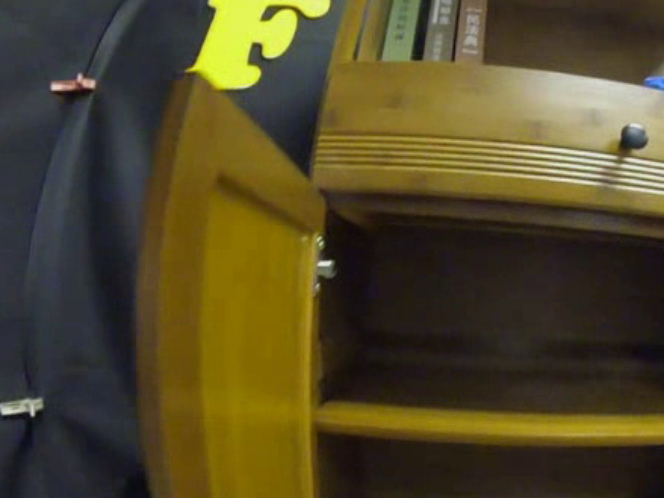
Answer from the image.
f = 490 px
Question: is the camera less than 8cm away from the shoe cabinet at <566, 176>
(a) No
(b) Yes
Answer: a

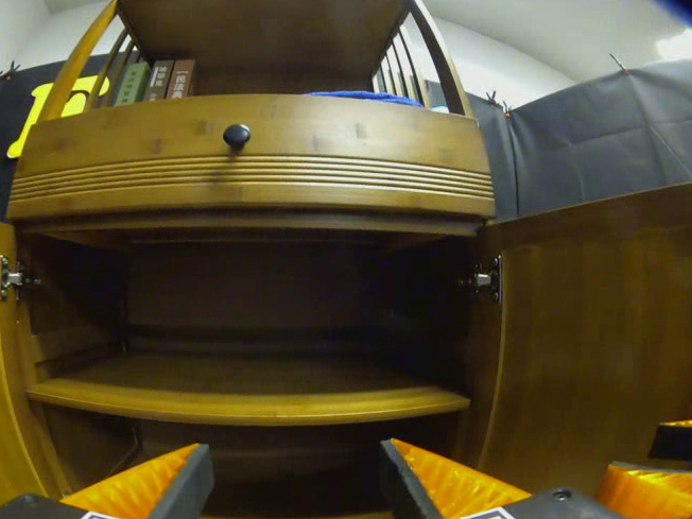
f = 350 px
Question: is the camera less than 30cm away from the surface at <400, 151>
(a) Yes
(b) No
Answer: a

